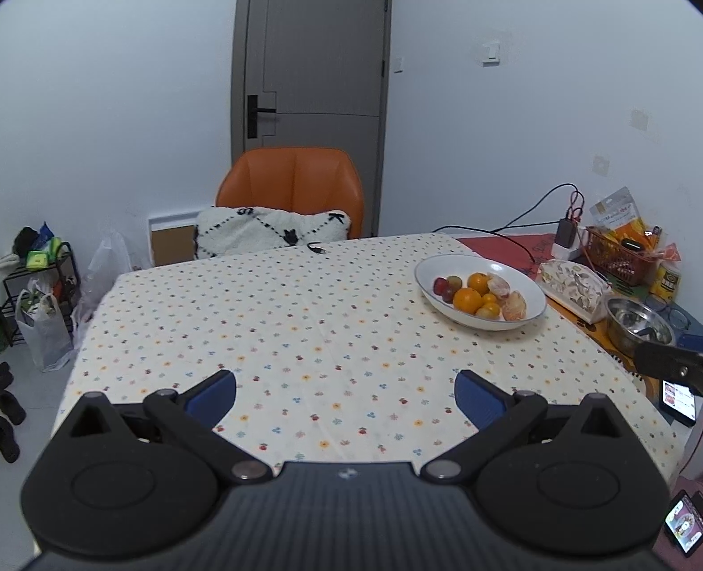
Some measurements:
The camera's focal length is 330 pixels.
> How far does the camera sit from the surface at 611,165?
69.2 centimetres
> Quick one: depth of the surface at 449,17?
110.6 centimetres
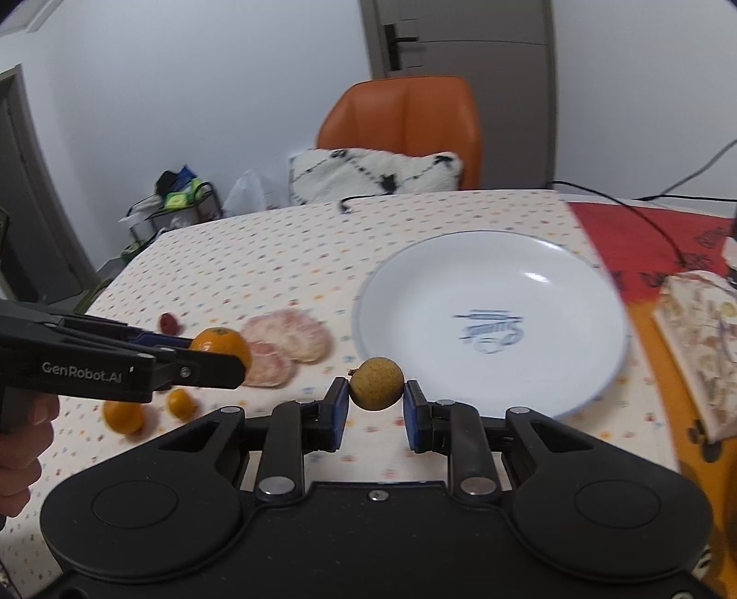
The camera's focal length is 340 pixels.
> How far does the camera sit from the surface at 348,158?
82.3 centimetres
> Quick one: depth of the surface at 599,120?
96.0 centimetres
